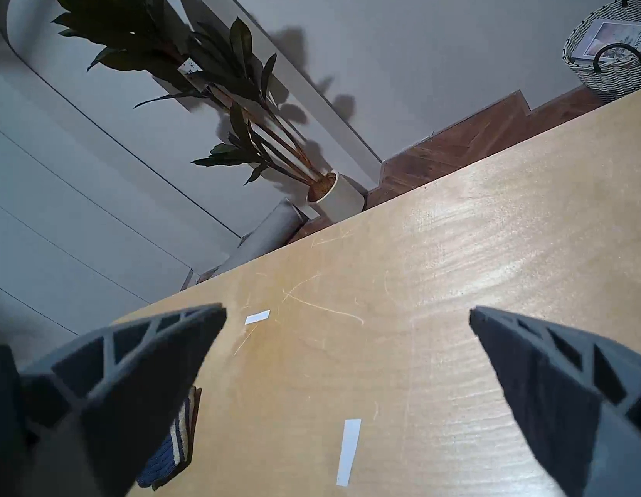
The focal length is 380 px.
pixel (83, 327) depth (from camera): 2.28 metres
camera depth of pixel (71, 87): 2.05 metres
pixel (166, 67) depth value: 1.37 metres
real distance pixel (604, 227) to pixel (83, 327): 2.69 metres
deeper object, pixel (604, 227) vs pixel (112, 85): pixel (112, 85)
